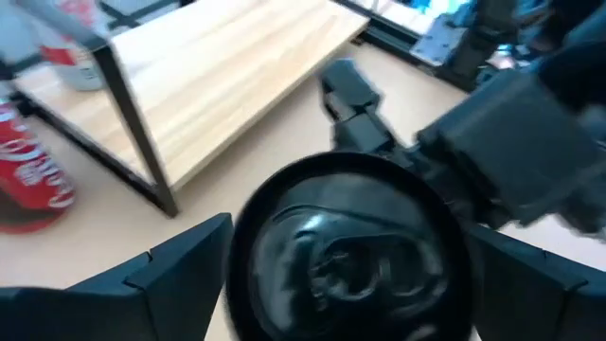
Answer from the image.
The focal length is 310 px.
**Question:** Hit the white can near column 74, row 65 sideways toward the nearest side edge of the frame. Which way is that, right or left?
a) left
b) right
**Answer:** a

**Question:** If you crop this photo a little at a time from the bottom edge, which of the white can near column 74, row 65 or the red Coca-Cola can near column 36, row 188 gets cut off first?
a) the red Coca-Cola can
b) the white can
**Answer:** a

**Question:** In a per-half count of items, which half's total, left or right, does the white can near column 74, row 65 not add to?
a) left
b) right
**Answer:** b

